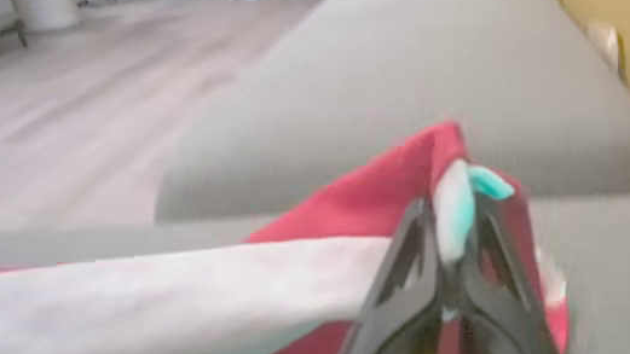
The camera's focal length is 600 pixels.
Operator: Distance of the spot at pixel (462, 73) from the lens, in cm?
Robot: 71.2
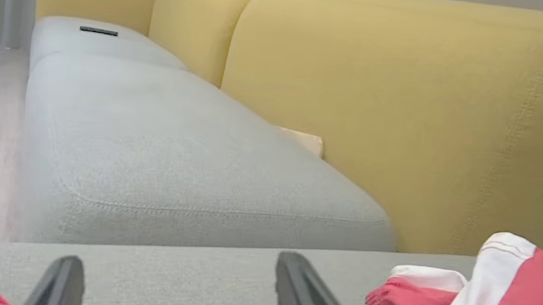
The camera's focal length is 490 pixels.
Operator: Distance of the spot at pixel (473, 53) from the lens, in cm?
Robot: 83.6
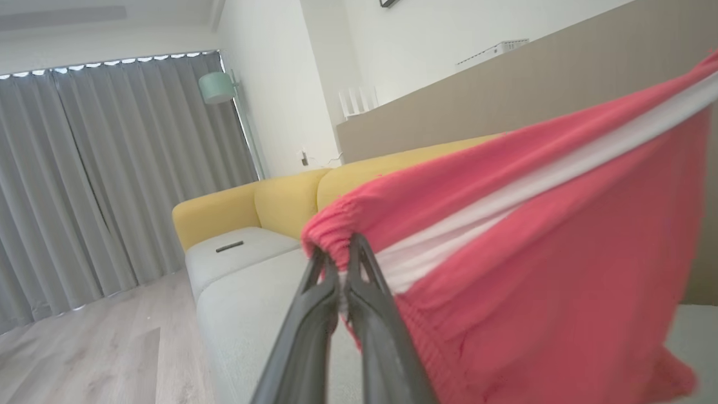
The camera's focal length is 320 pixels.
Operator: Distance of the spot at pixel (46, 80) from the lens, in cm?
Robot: 251.4
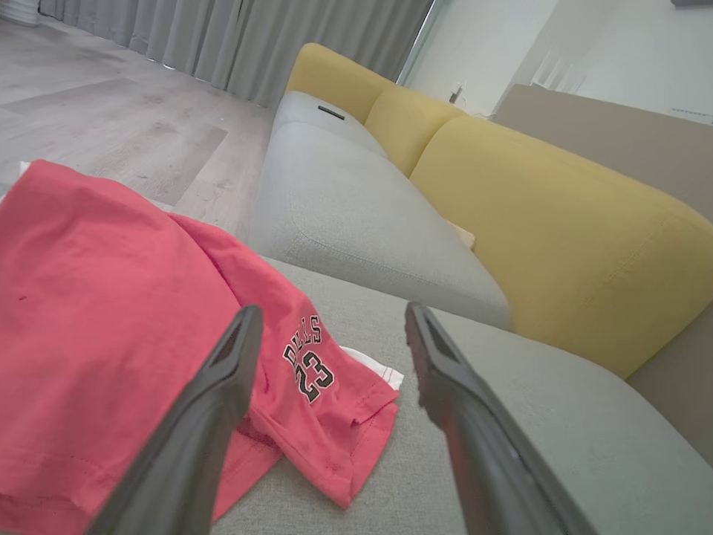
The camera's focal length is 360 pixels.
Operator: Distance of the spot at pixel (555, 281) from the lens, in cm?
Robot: 80.9
